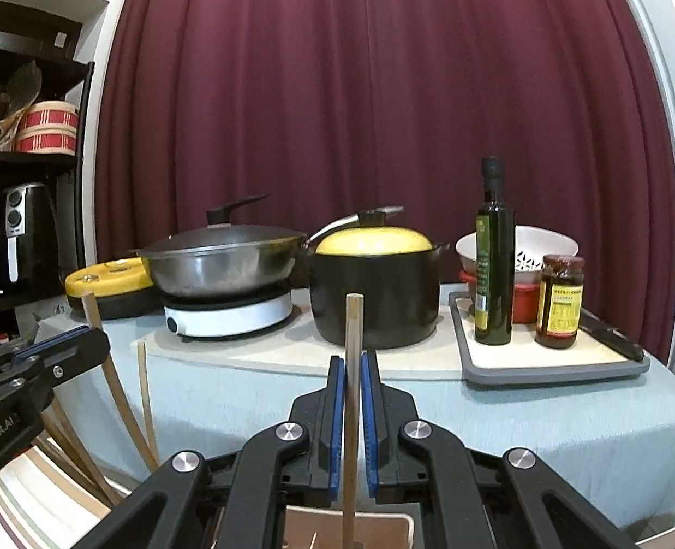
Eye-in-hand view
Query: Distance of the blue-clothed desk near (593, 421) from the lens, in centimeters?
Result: It's 28.0 centimeters away.
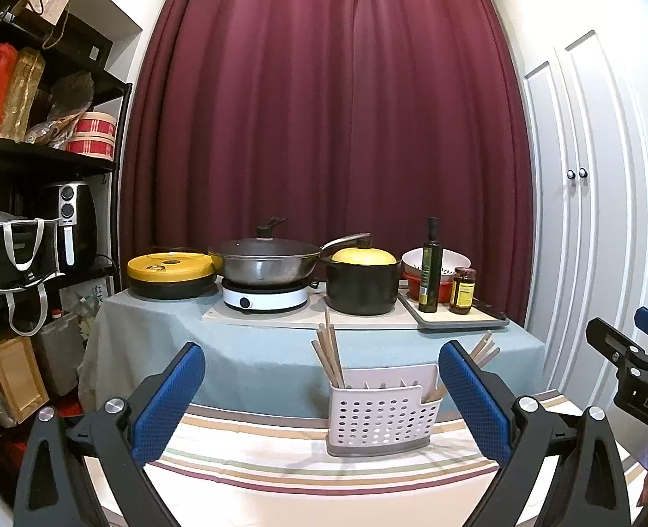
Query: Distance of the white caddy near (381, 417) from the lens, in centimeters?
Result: It's 39.3 centimeters away.
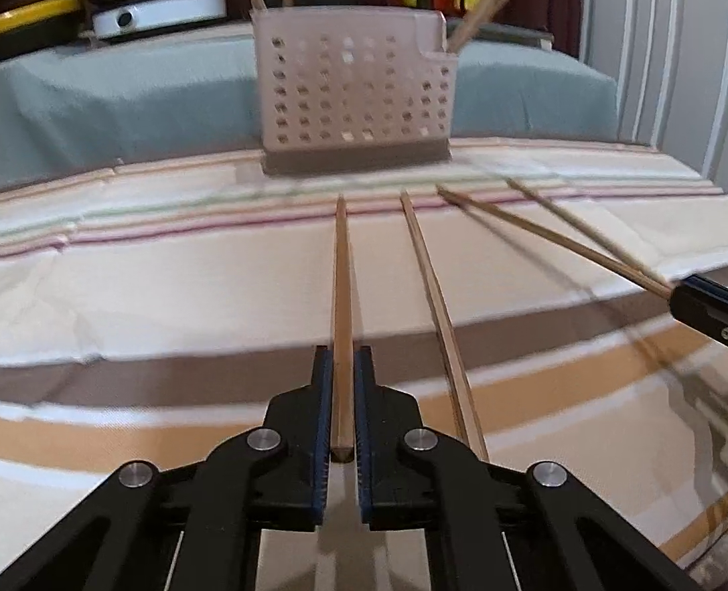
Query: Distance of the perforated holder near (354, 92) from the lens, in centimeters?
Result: It's 32.5 centimeters away.
